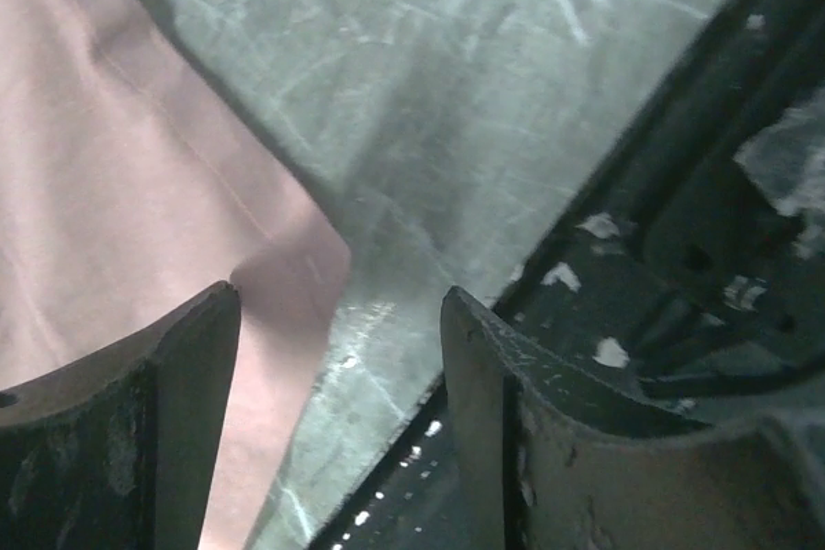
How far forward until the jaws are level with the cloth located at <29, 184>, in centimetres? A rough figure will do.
2 centimeters
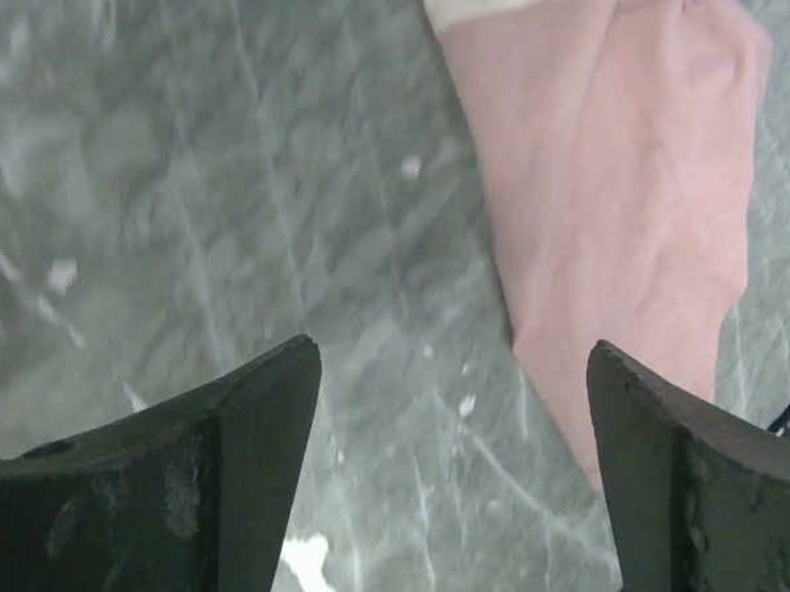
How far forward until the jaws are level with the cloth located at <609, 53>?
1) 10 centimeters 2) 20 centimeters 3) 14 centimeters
3
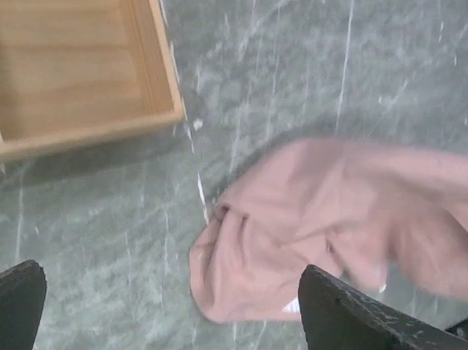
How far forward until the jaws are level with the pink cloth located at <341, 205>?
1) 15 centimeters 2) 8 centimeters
1
